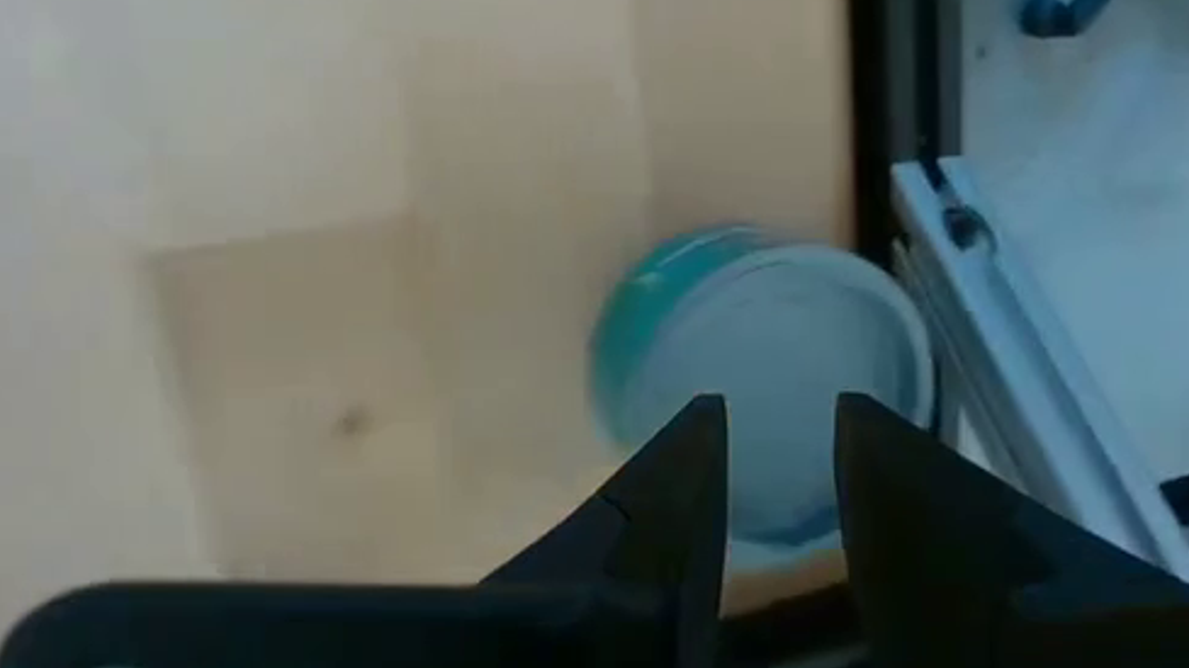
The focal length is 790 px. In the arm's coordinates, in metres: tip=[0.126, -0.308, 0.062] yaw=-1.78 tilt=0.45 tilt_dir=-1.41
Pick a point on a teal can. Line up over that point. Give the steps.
Teal can: at (754, 316)
Going straight down, the gripper lands at: (666, 355)
Gap right in the picture ≈ 0.018 m
Gap up in the picture ≈ 0.006 m
Picture right, in the arm's axes = (cos(yaw), sin(yaw)) = (cos(-1.78), sin(-1.78)) = (-0.208, -0.978)
Picture up, in the arm's axes = (-sin(yaw), cos(yaw)) = (0.978, -0.208)
Move = gap right · picture right + gap up · picture up = 0.018 · (-0.208, -0.978) + 0.006 · (0.978, -0.208) = (0.002, -0.019) m
New position = tip + move = (0.126, -0.308) + (0.002, -0.019) = (0.128, -0.327) m
Length of the move = √(0.002² + (-0.019)²) = 0.019 m
Lined up before the move (within 0.02 m)? 0.019 < 0.02, so yes
